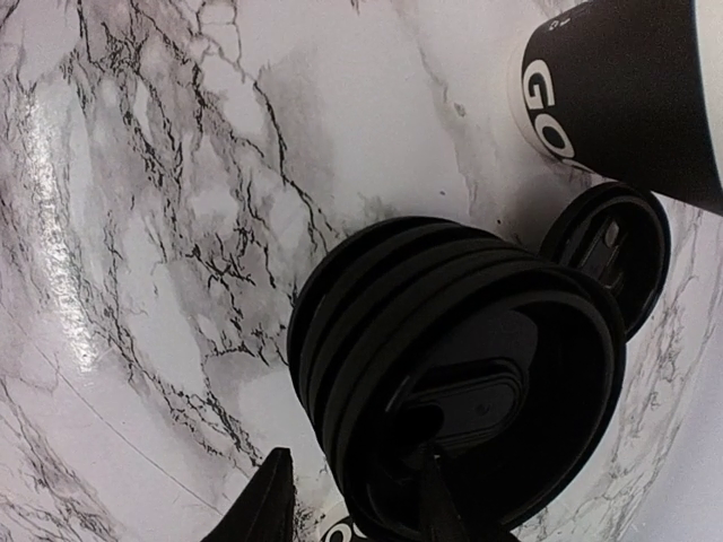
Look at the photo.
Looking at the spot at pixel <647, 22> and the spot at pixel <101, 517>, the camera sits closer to the spot at pixel <647, 22>.
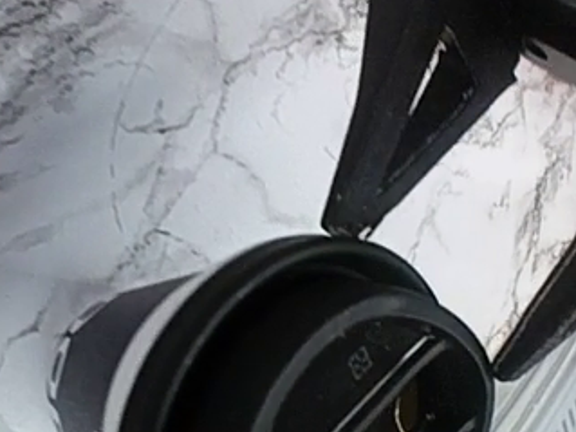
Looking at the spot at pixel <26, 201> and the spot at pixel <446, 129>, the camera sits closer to the spot at pixel <446, 129>.
